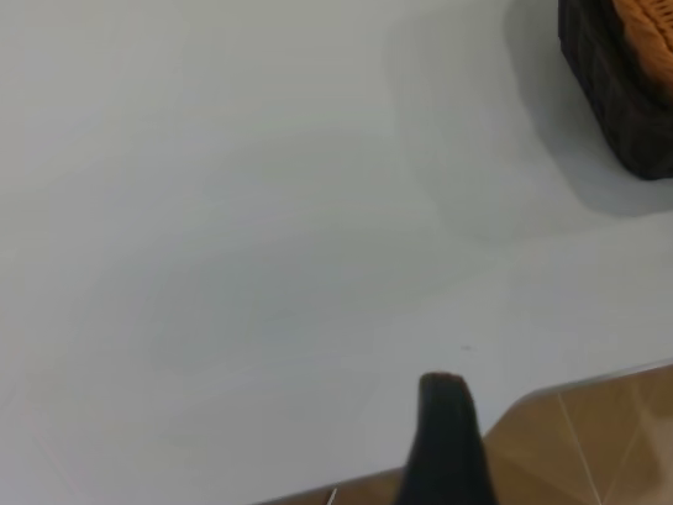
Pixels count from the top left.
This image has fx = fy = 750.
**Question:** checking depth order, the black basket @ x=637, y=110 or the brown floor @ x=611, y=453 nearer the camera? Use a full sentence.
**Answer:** Between the black basket @ x=637, y=110 and the brown floor @ x=611, y=453, the one closer to the camera is the black basket.

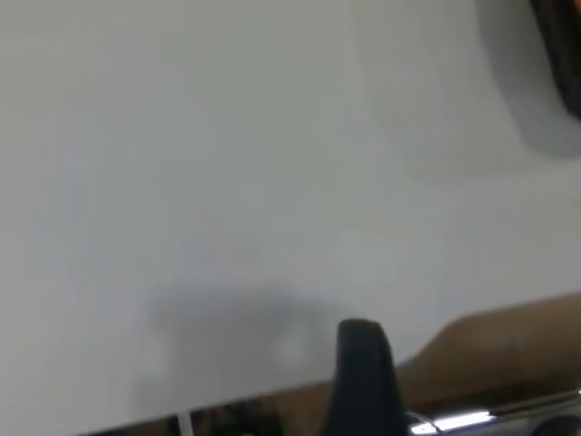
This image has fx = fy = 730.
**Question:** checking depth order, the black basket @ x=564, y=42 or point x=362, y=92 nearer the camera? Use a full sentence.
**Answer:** Between the black basket @ x=564, y=42 and point x=362, y=92, the one closer to the camera is the black basket @ x=564, y=42.

